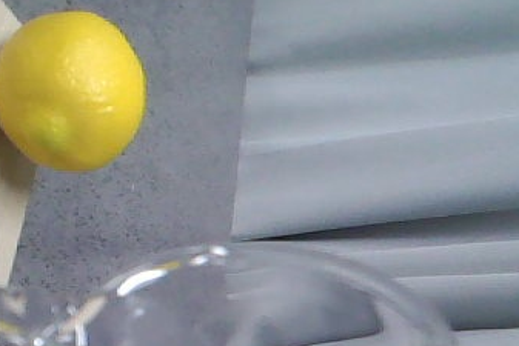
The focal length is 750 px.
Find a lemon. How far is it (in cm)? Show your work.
Pixel: (68, 79)
Edges: (69, 11), (69, 169)
Apparent size = 169 − 11 = 158 px
True size ≈ 6.7 cm
Depth = focal length × true size ÷ apparent size = 750 × 6.7 ÷ 158 = 31.8 cm
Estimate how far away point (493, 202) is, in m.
0.646
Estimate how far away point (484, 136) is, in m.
0.654
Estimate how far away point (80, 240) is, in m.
0.443
